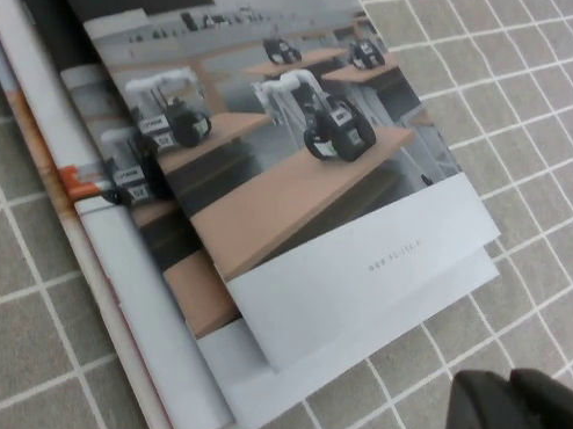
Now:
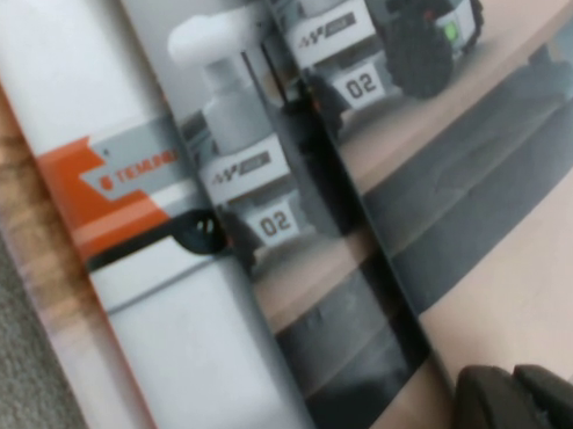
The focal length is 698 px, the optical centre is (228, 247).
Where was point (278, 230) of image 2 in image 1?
[140, 194]
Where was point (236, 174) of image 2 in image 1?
[124, 176]
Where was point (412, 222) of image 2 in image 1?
[194, 198]
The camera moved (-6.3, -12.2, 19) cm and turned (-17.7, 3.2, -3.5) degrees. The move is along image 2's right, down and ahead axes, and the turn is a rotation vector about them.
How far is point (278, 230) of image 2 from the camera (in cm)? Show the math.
In image 1: (140, 194)
Lens distortion: small
Corrected for the turn = (140, 194) rotated by (17.7, -3.2, 3.5) degrees = (102, -44)
Disparity in y = -44 - 230 = -274 px
Pixels from centre = -44 - 247 = -291 px
Depth = (focal length · move down - pixels from centre · move ahead) / disparity = (698 · (-12.2) - (-291) · 19) / (-274) = (-8515.6 - (-5529)) / (-274) = -2986.6 / (-274) = 10.9 cm
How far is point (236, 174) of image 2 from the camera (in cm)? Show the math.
In image 1: (124, 176)
Lens distortion: small
Corrected for the turn = (124, 176) rotated by (17.7, -3.2, 3.5) degrees = (85, -67)
Disparity in y = -67 - 174 = -241 px
Pixels from centre = -67 - 247 = -314 px
Depth = (focal length · move down - pixels from centre · move ahead) / disparity = (698 · (-12.2) - (-314) · 19) / (-241) = (-8515.6 - (-5966)) / (-241) = -2549.6 / (-241) = 10.6 cm
